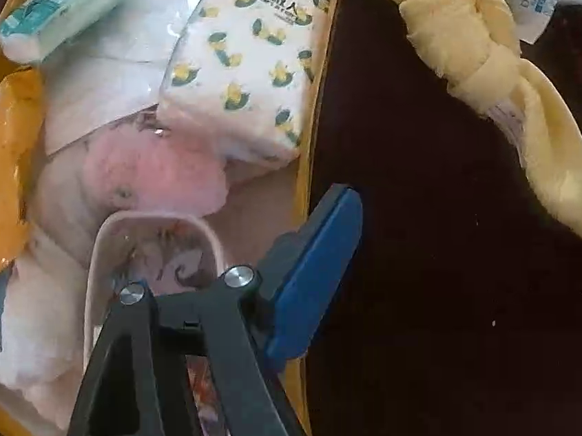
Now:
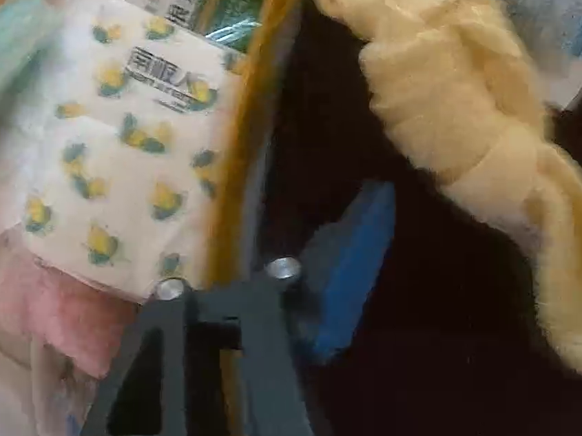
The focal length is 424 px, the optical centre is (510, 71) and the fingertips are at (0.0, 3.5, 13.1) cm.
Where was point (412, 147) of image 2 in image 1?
[436, 59]
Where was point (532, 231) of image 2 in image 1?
[516, 115]
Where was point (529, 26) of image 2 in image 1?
out of view
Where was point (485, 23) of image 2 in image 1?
out of view
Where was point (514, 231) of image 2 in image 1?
[503, 118]
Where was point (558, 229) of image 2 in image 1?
[533, 110]
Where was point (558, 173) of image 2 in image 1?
[531, 76]
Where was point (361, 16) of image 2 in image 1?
out of view
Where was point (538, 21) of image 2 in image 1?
out of view
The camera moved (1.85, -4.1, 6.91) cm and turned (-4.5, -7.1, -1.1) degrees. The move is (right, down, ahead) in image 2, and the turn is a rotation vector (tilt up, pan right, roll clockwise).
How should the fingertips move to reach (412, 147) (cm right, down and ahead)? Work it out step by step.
Same point in image 1: (436, 59)
Lens distortion: small
Corrected for the turn = (436, 59) rotated by (4.5, 7.1, 1.1) degrees = (490, 25)
Parallax in y = 25 - 147 = -122 px
Pixels from centre = 25 - 71 = -46 px
Depth = (focal length × move down - pixels from centre × move ahead) / parallax = (424 × (-4.1) - (-46) × 6.91) / (-122) = (-1738.4 - (-317.86)) / (-122) = -1420.54 / (-122) = 11.6 cm
Right of the camera = (x - centre x) × depth / focal length = (412 - 510) × 11.6 / 424 = -2.7 cm
Down from the camera = (y - centre y) × depth / focal length = (147 - 71) × 11.6 / 424 = 2.1 cm
From the fingertips = (right, down, depth) - fingertips = (-2.7, 2.1, 11.6) - (0.0, 3.5, 13.1) = (-2.7, -1.4, -1.5) cm
Between the fingers? maybe
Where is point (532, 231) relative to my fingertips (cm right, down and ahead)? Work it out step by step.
Same point in image 1: (516, 115)
Lens distortion: small
Corrected for the turn = (516, 115) rotated by (4.5, 7.1, 1.1) degrees = (568, 82)
Parallax in y = 82 - 231 = -149 px
Pixels from centre = 82 - 71 = 11 px
Depth = (focal length × move down - pixels from centre × move ahead) / parallax = (424 × (-4.1) - 11 × 6.91) / (-149) = (-1738.4 - 76.01) / (-149) = -1814.41 / (-149) = 12.2 cm
Right of the camera ≈ 0.7 cm
Down from the camera ≈ 4.8 cm
From the fingertips = (right, down, depth) - fingertips = (0.7, 4.8, 12.2) - (0.0, 3.5, 13.1) = (0.7, 1.3, -0.9) cm
Between the fingers? maybe
